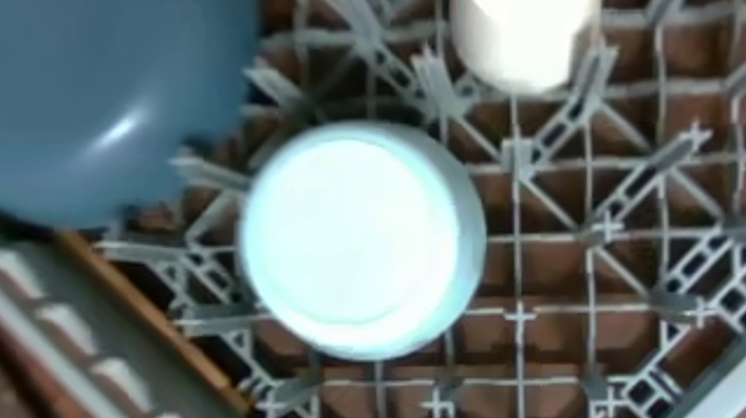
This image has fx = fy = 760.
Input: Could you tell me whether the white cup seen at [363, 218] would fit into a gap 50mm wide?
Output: no
